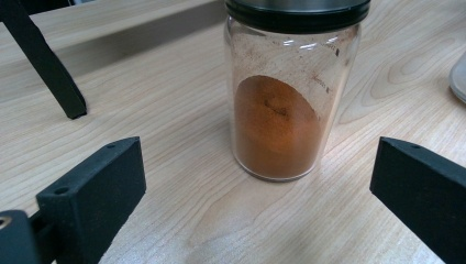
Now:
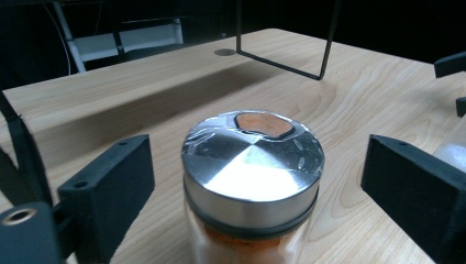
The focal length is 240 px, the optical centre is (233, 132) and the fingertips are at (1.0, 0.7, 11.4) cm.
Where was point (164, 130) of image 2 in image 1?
[184, 43]
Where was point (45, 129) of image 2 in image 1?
[66, 47]
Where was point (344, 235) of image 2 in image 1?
[376, 119]
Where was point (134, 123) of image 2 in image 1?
[152, 40]
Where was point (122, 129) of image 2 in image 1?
[141, 45]
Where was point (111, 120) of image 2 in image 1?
[129, 38]
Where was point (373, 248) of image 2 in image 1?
[405, 127]
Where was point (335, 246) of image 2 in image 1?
[367, 127]
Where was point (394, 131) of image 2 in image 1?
[428, 37]
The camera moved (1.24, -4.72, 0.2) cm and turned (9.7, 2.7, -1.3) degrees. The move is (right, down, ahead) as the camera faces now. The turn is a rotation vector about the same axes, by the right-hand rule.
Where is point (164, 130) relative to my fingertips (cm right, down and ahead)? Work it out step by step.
In image 1: (184, 43)
Lens distortion: small
With the camera's turn undone = (184, 43) rotated by (-9.7, -2.7, 1.3) degrees = (176, 85)
Shift in y = 85 - 130 = -45 px
Pixels from centre = 85 - 132 = -47 px
Depth = (focal length · move down - pixels from centre · move ahead) / shift = (240 · (-4.72) - (-47) · 0.2) / (-45) = (-1132.8 - (-9.4)) / (-45) = -1123.4 / (-45) = 25.0 cm
Right of the camera = (x - centre x) · depth / focal length = (164 - 233) · 25.0 / 240 = -7.2 cm
Down from the camera = (y - centre y) · depth / focal length = (130 - 132) · 25.0 / 240 = -0.2 cm
Offset = (right, down, depth) - fingertips = (-7.2, -0.2, 25.0) - (1.0, 0.7, 11.4) = (-8.2, -0.9, 13.6) cm
Would the fingertips close on that exact spot? no
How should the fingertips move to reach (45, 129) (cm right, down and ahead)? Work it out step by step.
In image 1: (66, 47)
Lens distortion: small
With the camera's turn undone = (66, 47) rotated by (-9.7, -2.7, 1.3) degrees = (58, 85)
Shift in y = 85 - 129 = -44 px
Pixels from centre = 85 - 132 = -47 px
Depth = (focal length · move down - pixels from centre · move ahead) / shift = (240 · (-4.72) - (-47) · 0.2) / (-44) = (-1132.8 - (-9.4)) / (-44) = -1123.4 / (-44) = 25.5 cm
Right of the camera ≈ -20.2 cm
Down from the camera ≈ -0.3 cm
Offset = (right, down, depth) - fingertips = (-20.2, -0.3, 25.5) - (1.0, 0.7, 11.4) = (-21.2, -1.0, 14.1) cm
Would the fingertips close on that exact spot? no
